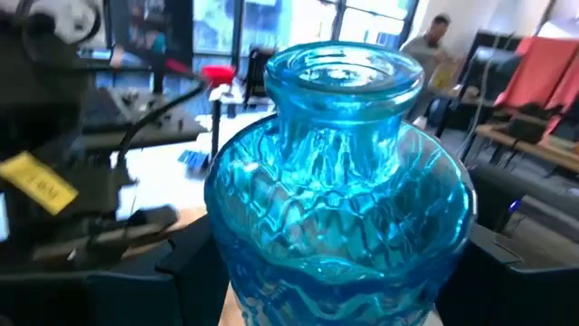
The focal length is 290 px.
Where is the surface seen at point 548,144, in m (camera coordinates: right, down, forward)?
(2.002, -0.143, 2.295)

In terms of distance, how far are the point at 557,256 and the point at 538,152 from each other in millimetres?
913

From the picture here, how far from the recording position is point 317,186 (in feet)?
0.220

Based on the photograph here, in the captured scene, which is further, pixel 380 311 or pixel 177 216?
pixel 177 216

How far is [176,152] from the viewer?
2.898 metres

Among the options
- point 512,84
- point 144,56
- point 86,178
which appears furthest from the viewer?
point 512,84

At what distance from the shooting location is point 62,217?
0.218 metres

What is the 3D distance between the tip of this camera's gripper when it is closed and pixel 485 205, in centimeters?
286.8

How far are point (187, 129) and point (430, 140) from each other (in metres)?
1.120

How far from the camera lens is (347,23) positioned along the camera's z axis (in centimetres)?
447.8

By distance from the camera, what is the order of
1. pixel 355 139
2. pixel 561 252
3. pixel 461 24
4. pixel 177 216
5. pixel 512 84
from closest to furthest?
pixel 355 139 → pixel 177 216 → pixel 561 252 → pixel 512 84 → pixel 461 24

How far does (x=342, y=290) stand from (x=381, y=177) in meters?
0.026

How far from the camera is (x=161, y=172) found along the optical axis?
8.395 ft

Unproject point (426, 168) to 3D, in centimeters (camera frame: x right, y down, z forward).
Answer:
(3.1, 0.2, 7.0)

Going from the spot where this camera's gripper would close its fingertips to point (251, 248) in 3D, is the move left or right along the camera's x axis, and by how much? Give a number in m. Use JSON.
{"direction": "left", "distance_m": 0.020}

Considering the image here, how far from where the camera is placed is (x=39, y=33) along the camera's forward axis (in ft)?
0.652

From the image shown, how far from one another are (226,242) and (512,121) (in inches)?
117.50

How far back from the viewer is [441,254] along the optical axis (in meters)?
0.062

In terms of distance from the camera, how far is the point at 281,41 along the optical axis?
3.992 metres

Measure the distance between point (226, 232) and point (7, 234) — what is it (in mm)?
236

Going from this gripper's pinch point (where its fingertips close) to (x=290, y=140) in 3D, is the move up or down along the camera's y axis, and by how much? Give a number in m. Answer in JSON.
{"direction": "up", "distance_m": 0.023}

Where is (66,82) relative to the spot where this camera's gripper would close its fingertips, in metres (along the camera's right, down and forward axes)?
(-0.166, -0.072, 0.087)

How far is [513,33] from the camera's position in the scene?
4.165 metres

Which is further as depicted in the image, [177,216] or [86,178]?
[177,216]

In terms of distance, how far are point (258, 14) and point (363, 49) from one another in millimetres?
4068

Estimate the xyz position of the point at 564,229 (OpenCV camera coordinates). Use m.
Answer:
(2.179, 0.542, 2.349)
